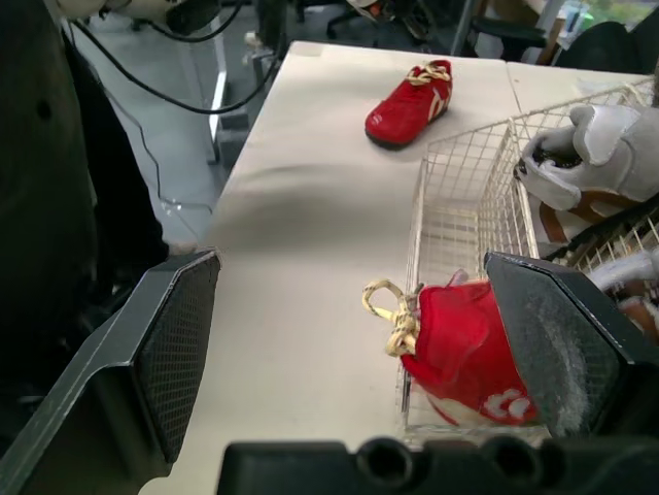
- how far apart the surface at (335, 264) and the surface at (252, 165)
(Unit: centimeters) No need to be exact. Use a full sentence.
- The segment joining the surface at (335, 264) and the surface at (252, 165) has a length of 19 cm.
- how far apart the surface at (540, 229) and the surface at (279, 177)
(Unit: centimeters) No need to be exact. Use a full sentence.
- The segment joining the surface at (540, 229) and the surface at (279, 177) has a length of 29 cm.
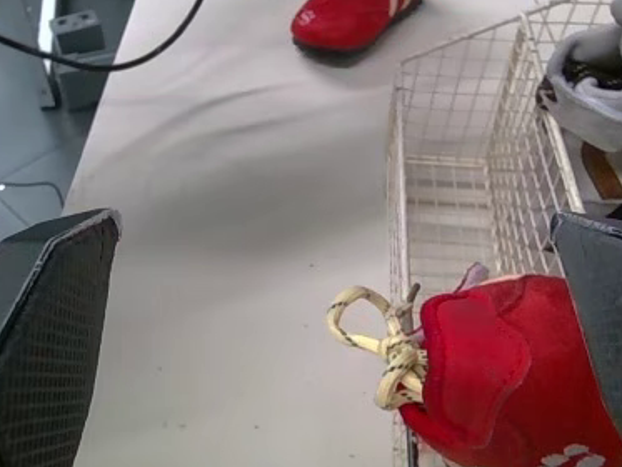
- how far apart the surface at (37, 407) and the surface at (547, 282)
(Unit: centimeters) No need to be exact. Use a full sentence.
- The segment joining the surface at (37, 407) and the surface at (547, 282) has a length of 15 cm.
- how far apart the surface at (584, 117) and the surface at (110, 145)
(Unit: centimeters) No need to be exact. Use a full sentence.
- The segment joining the surface at (584, 117) and the surface at (110, 145) has a length of 32 cm.
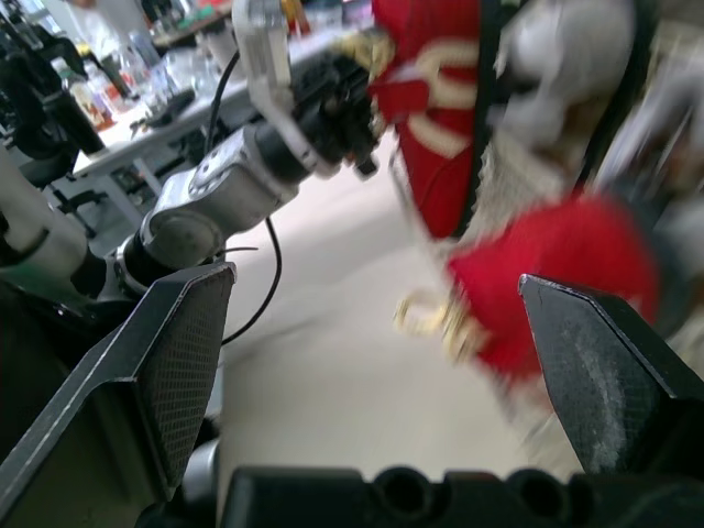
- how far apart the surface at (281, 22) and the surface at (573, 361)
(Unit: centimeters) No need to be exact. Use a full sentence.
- The segment joining the surface at (281, 22) and the surface at (573, 361) has a length of 24 cm.
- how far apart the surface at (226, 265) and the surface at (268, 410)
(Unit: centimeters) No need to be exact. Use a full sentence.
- The segment joining the surface at (226, 265) and the surface at (268, 410) has a length of 28 cm.
